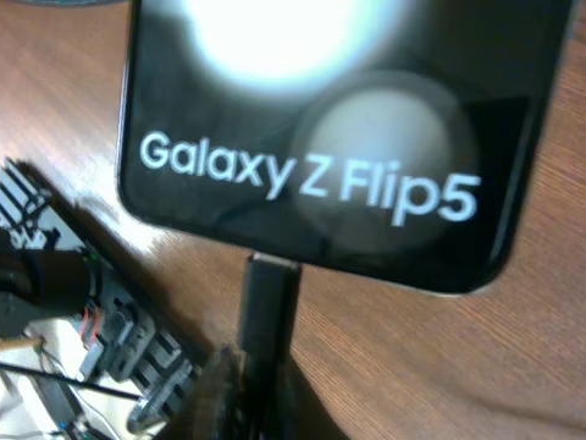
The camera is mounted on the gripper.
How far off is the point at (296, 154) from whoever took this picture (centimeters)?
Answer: Its depth is about 6.5 cm.
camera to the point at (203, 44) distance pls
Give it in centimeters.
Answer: Approximately 6.8 cm.
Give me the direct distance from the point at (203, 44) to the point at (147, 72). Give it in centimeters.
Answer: Around 1.2 cm, point to point.
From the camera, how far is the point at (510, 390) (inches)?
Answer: 9.9 in from the camera.
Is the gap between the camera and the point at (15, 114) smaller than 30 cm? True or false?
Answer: False
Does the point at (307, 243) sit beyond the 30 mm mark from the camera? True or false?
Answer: True
